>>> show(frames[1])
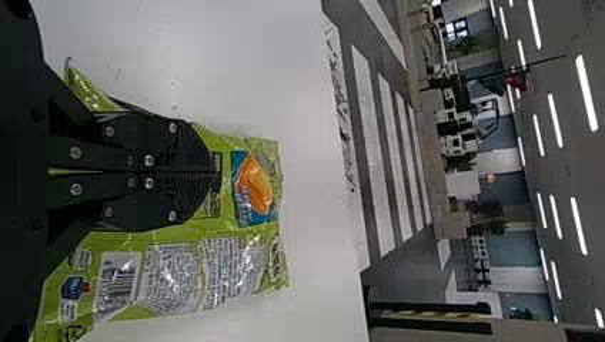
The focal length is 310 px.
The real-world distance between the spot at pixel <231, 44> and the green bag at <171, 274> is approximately 0.3 m.
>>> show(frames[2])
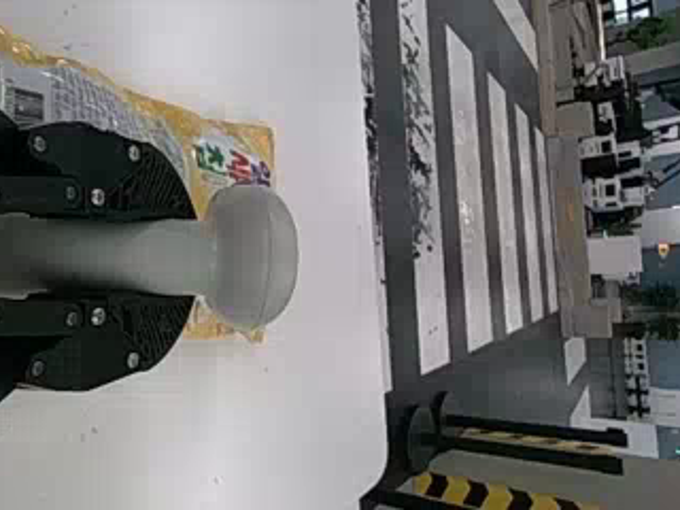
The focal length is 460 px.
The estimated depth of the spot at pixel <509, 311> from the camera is 3.9 m.
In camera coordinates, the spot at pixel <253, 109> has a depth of 0.4 m.
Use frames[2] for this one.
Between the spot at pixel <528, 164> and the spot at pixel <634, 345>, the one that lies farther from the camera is the spot at pixel <634, 345>.
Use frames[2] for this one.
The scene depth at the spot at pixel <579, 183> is 7.1 m.
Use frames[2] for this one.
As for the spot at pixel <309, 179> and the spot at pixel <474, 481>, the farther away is the spot at pixel <474, 481>.
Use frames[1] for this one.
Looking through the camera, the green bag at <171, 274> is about 0.2 m away.
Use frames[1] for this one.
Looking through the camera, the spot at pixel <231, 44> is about 0.4 m away.
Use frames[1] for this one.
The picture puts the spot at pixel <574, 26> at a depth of 5.0 m.
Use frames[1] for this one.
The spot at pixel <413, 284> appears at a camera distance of 4.0 m.
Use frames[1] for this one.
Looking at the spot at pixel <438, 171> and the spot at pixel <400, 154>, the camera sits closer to the spot at pixel <400, 154>.
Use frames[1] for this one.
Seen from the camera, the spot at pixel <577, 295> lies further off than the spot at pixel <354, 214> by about 5.2 m.
